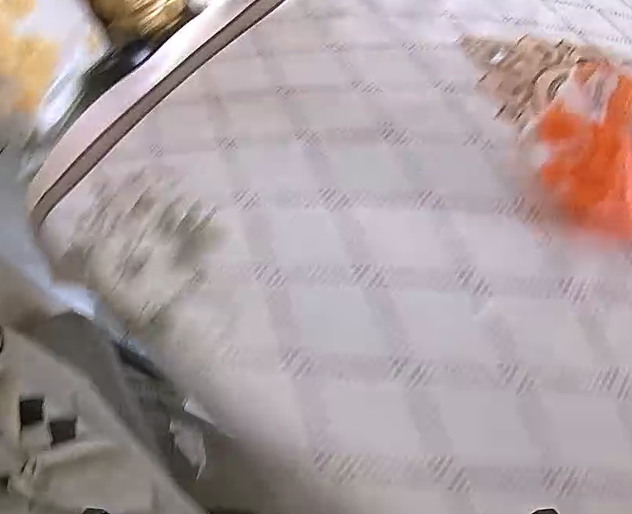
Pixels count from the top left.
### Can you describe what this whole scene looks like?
A pale surface with a checked pattern and a darker trim along its edge fills most of the view. A blurry, bright orange and white item lies at the right, next to a brownish patterned patch, and there is a faded greenish-grey motif at the left. Beyond the edge are some blurry items, including something golden at the top and pale material at the lower left.

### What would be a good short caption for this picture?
Blurry view of a pale checked surface

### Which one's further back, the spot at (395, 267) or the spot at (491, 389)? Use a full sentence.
Ranking the spot at (395, 267) and the spot at (491, 389) by depth, the farther comes out as the spot at (395, 267).

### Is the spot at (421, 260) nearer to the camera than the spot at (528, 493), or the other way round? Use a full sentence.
Between the spot at (528, 493) and the spot at (421, 260), the lens is nearest to the spot at (528, 493).

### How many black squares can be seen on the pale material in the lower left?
Two

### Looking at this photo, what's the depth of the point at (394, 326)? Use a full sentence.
The point at (394, 326) appears at a camera distance of 26.5 cm.

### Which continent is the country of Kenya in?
Africa

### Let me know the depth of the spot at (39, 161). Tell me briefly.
The spot at (39, 161) is at a depth of 39.8 cm.

